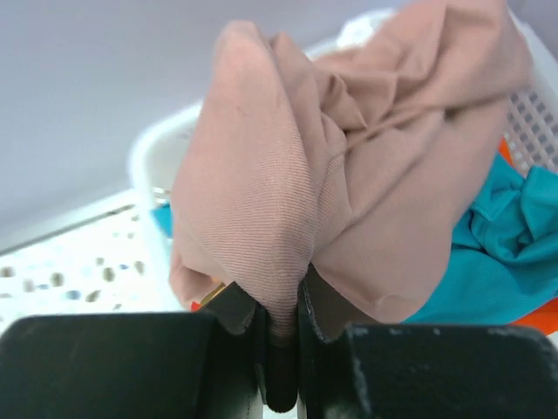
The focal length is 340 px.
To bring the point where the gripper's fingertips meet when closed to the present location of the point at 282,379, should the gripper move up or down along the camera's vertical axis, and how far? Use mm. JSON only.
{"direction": "down", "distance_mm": 28}

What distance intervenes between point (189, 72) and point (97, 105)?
0.084 meters

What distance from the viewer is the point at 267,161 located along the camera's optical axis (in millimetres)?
113

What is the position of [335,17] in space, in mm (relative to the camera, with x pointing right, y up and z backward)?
(39, 158, -272)

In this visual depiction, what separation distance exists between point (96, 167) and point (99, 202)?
0.072 m

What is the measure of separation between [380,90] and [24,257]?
0.469 m

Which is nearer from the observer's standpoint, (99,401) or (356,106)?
(99,401)

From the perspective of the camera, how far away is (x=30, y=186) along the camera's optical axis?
37.1 centimetres

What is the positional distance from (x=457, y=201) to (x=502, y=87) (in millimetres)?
75

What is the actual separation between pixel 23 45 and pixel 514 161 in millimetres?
393

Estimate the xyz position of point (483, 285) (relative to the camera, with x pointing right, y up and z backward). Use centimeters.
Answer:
(13.3, -4.7, -22.9)

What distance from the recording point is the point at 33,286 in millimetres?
418

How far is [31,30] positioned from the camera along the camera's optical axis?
0.215 metres

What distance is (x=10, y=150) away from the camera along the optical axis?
310 mm

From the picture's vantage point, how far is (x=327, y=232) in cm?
15.6

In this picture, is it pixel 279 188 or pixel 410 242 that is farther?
pixel 410 242

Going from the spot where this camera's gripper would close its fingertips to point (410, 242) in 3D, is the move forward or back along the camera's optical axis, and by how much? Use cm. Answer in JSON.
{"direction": "forward", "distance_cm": 2.9}

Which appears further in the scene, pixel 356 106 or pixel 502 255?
pixel 502 255

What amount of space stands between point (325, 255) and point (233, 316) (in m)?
0.091

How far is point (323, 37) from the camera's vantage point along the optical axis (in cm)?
28.8

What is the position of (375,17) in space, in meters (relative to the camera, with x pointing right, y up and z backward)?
(0.072, 0.160, -0.275)

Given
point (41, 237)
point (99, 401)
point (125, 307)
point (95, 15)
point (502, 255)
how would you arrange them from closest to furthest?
point (99, 401) → point (95, 15) → point (502, 255) → point (125, 307) → point (41, 237)

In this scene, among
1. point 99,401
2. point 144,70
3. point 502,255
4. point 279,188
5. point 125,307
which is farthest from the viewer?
point 125,307

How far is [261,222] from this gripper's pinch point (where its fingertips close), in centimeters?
4.9

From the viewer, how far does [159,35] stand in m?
0.242

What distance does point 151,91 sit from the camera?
0.290 meters

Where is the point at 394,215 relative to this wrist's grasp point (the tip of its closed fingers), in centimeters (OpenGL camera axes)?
(5.7, 1.8, -2.7)
